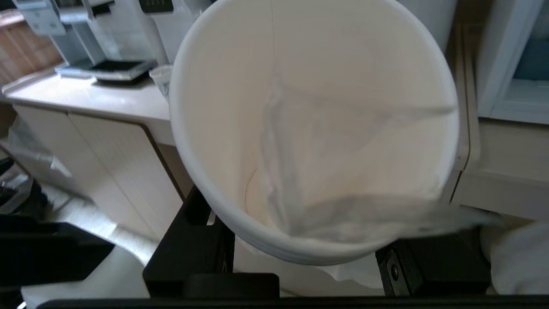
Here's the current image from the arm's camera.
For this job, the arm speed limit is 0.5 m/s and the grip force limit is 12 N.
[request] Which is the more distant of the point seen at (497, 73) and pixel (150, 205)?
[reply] Pixel (150, 205) is the farther one.
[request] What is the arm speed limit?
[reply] The arm speed limit is 0.5 m/s.
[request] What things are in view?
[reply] White round container, counter, cabinets, black gripper parts, small cup
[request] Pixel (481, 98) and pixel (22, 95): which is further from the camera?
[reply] I think pixel (22, 95).
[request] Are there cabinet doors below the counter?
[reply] Yes, there are cabinet doors below the counter.
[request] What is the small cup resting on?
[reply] The white countertop
